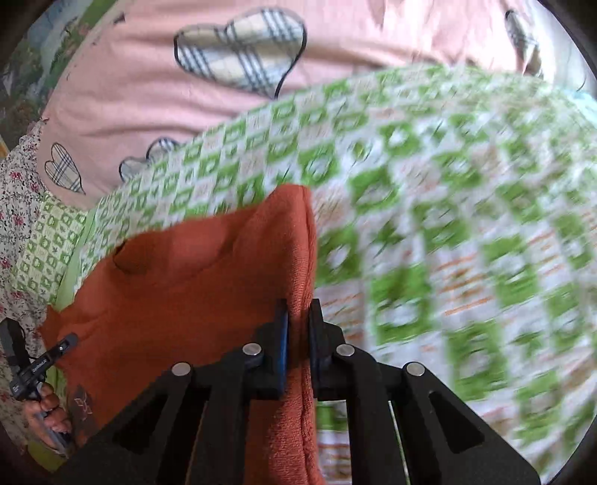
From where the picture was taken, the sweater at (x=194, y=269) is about 0.20 meters away.
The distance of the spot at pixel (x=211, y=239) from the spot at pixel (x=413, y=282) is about 0.17 meters.
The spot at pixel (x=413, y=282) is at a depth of 0.13 meters.
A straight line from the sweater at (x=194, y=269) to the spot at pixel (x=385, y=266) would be 0.16 meters long.
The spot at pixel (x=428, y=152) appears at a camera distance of 0.17 meters.
